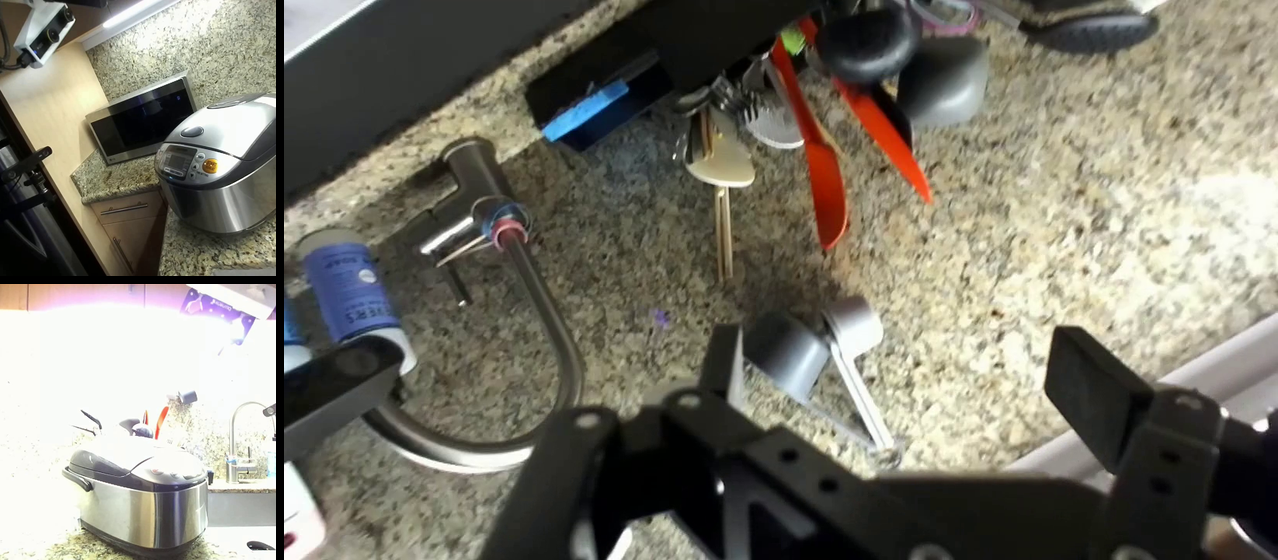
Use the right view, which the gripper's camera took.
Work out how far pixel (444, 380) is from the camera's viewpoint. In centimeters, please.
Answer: 65.7 centimeters or so.
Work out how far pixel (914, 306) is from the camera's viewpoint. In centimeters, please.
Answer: 57.8 centimeters or so.
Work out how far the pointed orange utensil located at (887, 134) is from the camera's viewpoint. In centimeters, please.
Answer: 46.1 centimeters or so.
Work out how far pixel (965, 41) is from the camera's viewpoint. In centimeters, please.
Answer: 47.1 centimeters or so.
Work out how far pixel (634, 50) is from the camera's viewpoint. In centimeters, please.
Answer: 59.4 centimeters or so.
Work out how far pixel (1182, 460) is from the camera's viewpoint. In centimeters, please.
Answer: 9.1 centimeters or so.
